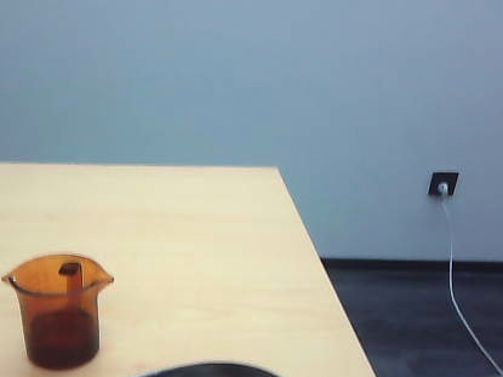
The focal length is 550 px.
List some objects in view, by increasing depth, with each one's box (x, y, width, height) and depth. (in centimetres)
1. amber glass measuring cup: [2, 255, 112, 114], 33.9 cm
2. black wall socket: [428, 171, 31, 25], 185.8 cm

